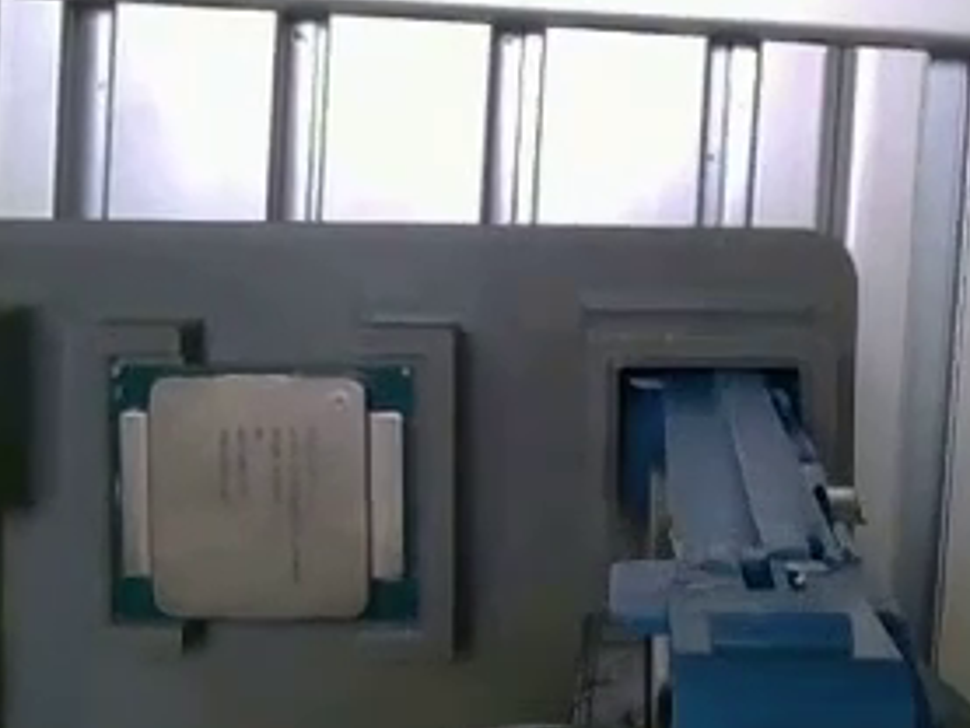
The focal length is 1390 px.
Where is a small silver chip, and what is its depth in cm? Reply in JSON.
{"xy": [253, 449], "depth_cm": 23.4}
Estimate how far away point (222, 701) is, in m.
0.245
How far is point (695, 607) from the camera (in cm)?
13.2
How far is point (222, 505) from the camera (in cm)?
23.5
